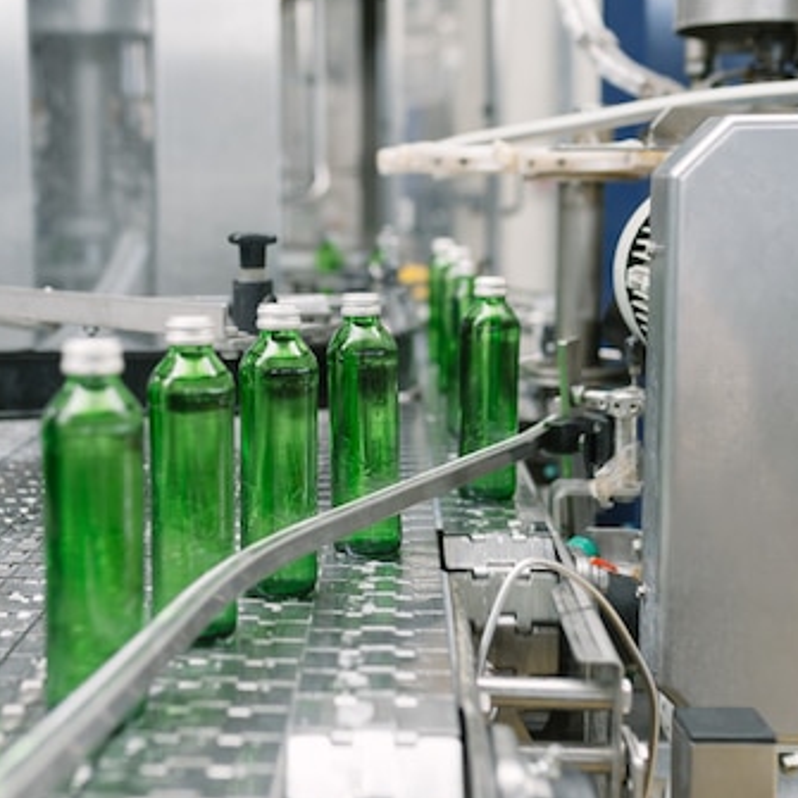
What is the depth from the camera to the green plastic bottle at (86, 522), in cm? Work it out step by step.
Edge pixels: (89, 337), (93, 672)
Real size parallel to the image plane: about 23.5 cm
Apparent size = sqrt((93 - 89)^2 + (672 - 337)^2) = 335 px
Focal length: about 1200 px
Depth = focal length * real size / apparent size = 1200 * 23.5 / 335 = 84.2 cm
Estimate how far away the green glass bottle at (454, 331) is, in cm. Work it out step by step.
Edge pixels: (465, 249), (446, 427)
Real size parallel to the image plane: about 28.5 cm
Apparent size = sqrt((465 - 446)^2 + (427 - 249)^2) = 179 px
Depth = focal length * real size / apparent size = 1200 * 28.5 / 179 = 191.1 cm
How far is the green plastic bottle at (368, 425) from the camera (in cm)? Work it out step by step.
Edge pixels: (360, 292), (368, 558)
Real size parallel to the image plane: about 28.2 cm
Apparent size = sqrt((368 - 360)^2 + (558 - 292)^2) = 266 px
Depth = focal length * real size / apparent size = 1200 * 28.2 / 266 = 127.2 cm
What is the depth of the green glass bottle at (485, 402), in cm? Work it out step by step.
Edge pixels: (492, 276), (487, 502)
Real size parallel to the image plane: about 28.5 cm
Apparent size = sqrt((492 - 487)^2 + (502 - 276)^2) = 226 px
Depth = focal length * real size / apparent size = 1200 * 28.5 / 226 = 151.3 cm
